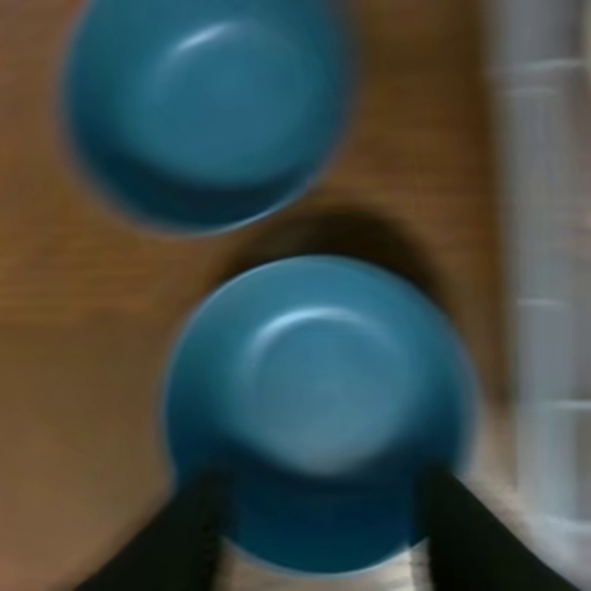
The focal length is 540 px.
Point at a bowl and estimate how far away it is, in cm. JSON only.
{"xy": [319, 384], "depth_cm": 34.2}
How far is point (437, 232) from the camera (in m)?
0.33
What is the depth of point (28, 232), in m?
0.37
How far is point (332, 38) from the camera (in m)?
0.31
